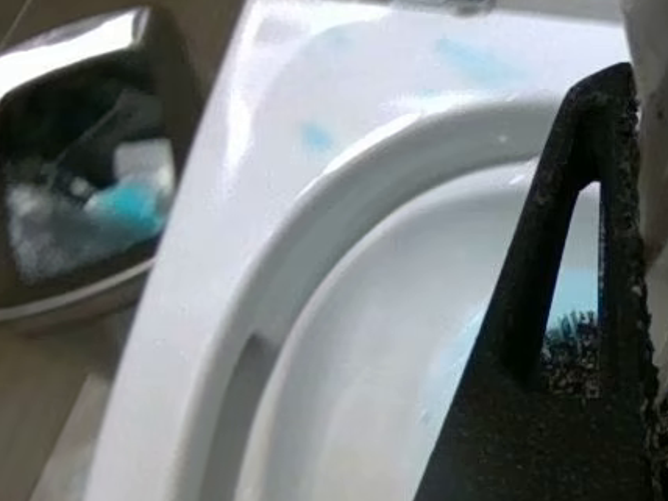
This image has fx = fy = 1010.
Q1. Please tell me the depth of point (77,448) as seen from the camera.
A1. roughly 99.8 cm

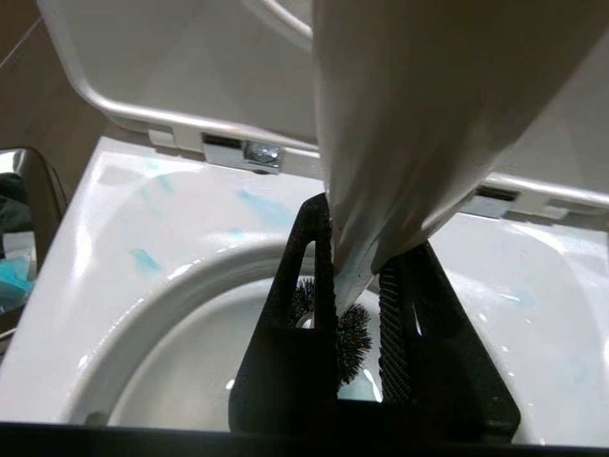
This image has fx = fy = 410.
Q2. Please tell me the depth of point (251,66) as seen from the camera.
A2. roughly 24.0 cm

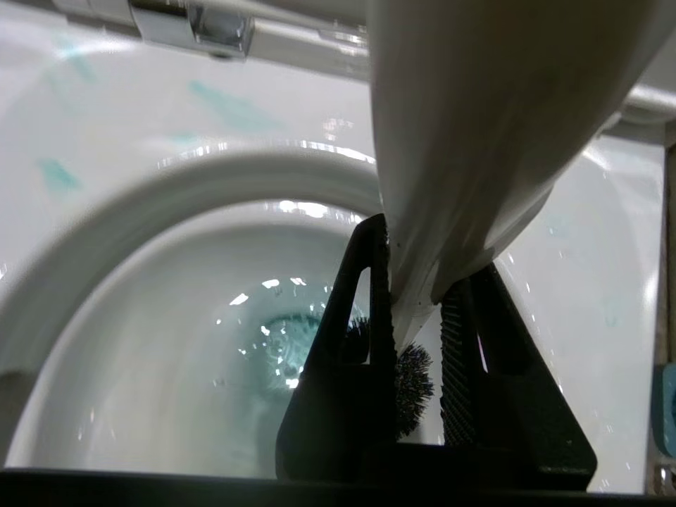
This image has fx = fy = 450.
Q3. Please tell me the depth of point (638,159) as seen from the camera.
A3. roughly 25.9 cm

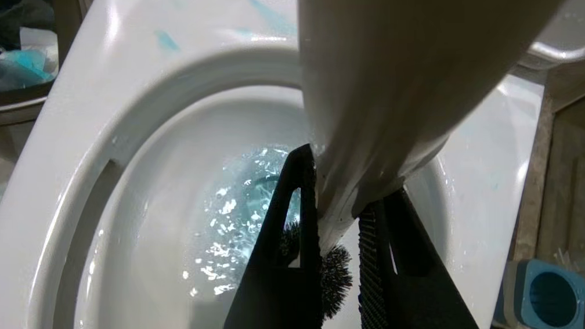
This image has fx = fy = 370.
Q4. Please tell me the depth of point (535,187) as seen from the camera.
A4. roughly 72.0 cm

